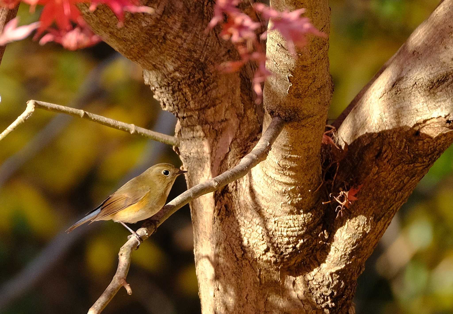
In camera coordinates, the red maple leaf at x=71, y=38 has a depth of 23.9 in.
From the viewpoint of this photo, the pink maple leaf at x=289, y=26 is 20.2 in away.
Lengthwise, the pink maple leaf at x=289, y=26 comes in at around 2.4 in.
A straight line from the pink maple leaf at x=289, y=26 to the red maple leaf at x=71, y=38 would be 8.5 in long.
